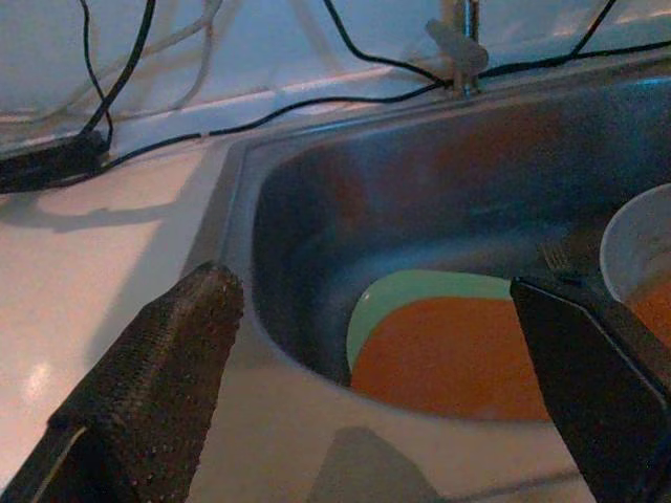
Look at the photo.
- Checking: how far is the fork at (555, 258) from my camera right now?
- 18.8 inches
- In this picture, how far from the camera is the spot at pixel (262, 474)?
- 4.9 inches
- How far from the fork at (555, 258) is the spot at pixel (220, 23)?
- 17.5 inches
